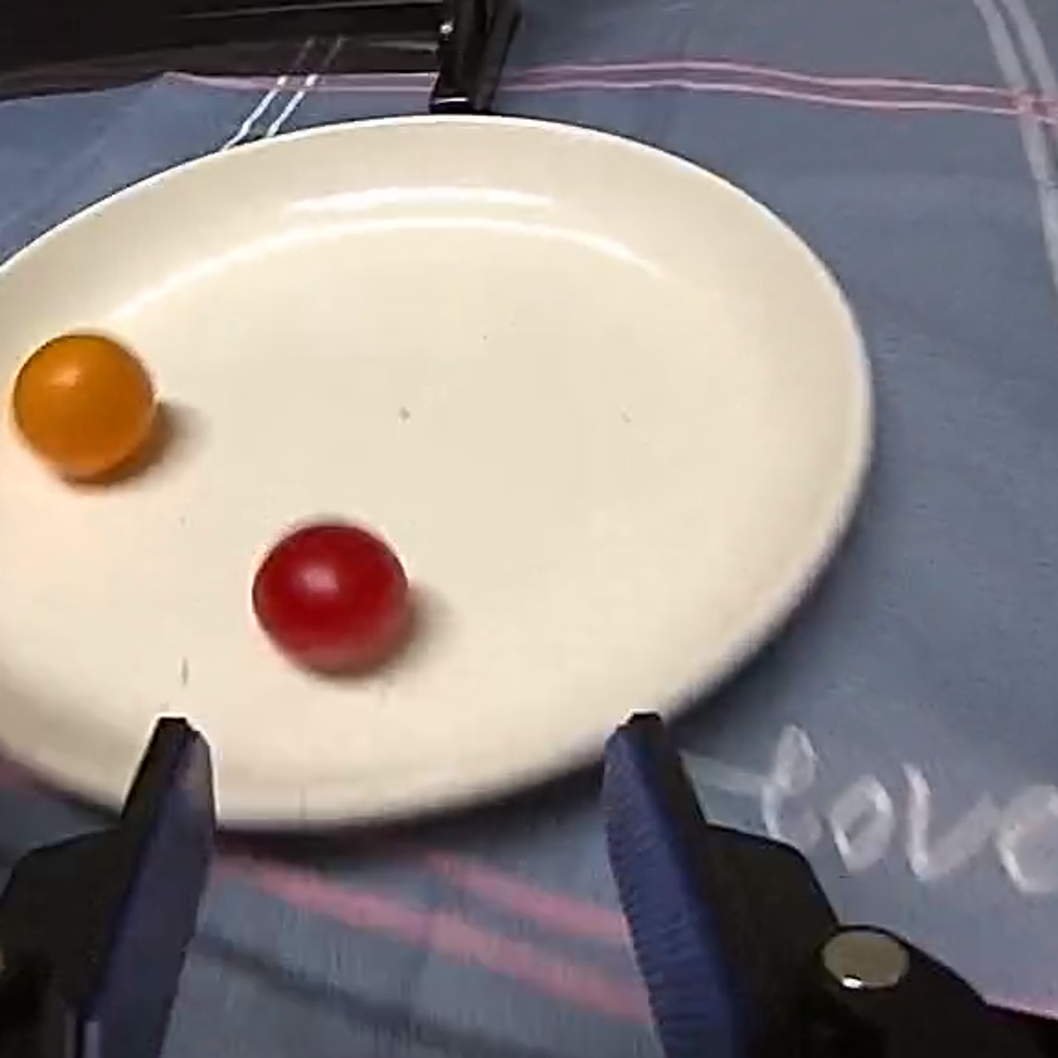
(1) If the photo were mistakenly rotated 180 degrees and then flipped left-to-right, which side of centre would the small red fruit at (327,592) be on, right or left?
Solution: left
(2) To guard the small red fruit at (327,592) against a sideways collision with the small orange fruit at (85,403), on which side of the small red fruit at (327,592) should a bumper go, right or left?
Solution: left
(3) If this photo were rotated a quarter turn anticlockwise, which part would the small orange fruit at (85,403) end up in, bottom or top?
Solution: bottom
